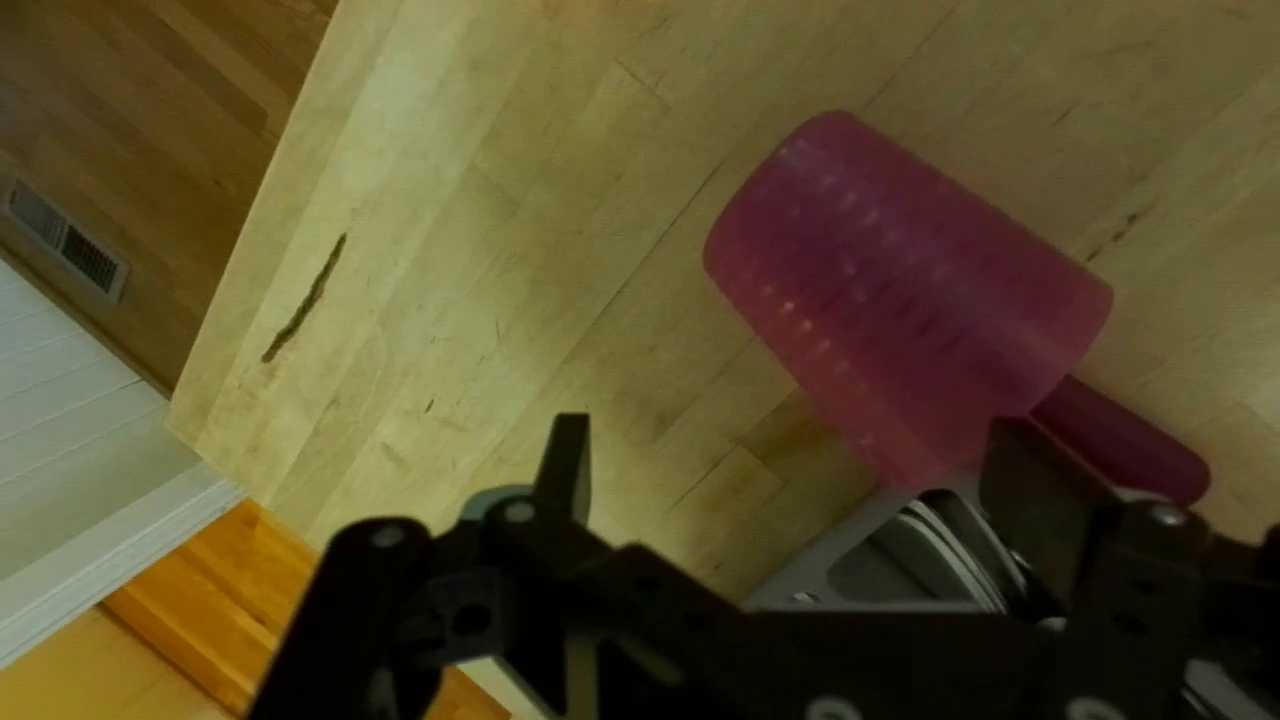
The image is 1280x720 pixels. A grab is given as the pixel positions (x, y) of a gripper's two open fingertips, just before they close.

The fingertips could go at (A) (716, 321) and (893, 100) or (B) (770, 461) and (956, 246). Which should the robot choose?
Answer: A

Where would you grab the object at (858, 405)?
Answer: [[815, 447], [1059, 195]]

